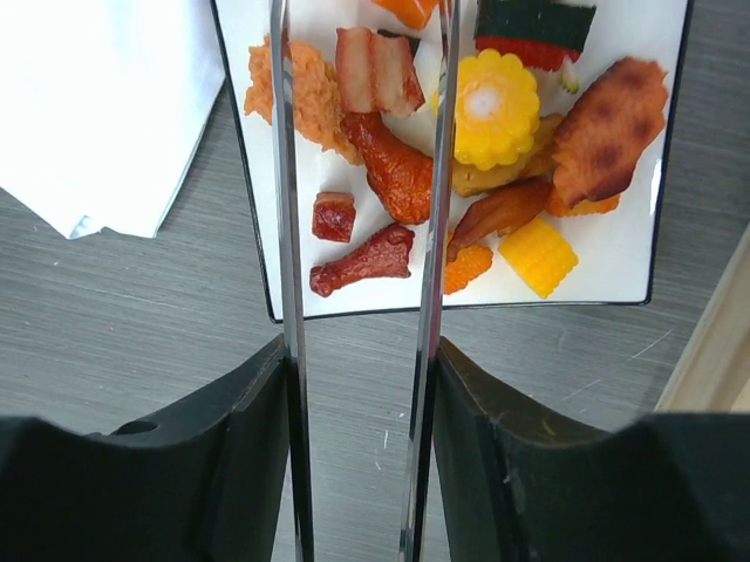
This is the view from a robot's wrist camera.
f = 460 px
Input: In comparison with the food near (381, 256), is the white square plate near (613, 242) positioned left or right in the photo?
1. right
2. left
Output: 1.
Input: Would moving the gripper ahead by 20 cm carry its fingertips past the food?
1. Yes
2. No
Output: 1.
